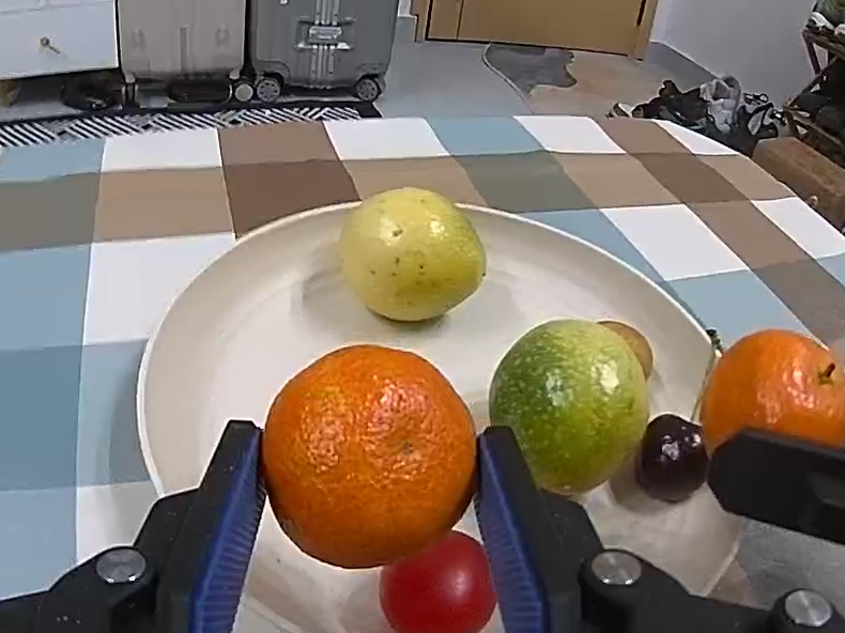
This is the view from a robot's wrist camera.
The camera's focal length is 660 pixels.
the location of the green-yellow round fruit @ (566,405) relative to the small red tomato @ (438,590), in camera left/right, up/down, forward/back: 3.6cm right, 3.7cm up and 2.9cm forward
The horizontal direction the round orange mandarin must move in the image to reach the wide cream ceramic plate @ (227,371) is left.
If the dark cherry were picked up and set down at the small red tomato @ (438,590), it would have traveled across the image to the left.
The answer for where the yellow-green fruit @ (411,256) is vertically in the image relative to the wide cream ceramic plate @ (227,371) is up.
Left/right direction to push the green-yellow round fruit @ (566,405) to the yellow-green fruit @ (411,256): left.
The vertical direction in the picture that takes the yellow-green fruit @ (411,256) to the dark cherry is down.
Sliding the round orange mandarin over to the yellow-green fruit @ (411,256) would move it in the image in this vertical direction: up.
